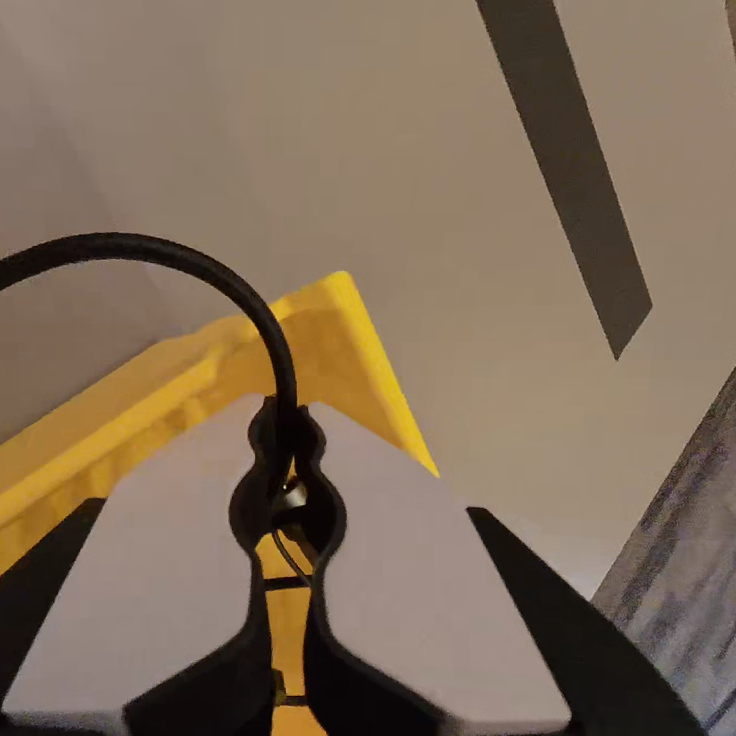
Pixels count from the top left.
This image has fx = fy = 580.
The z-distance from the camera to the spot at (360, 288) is 254 mm.
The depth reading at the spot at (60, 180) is 177 mm.
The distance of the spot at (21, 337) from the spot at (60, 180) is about 50 mm.
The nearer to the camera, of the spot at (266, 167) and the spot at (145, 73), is the spot at (145, 73).
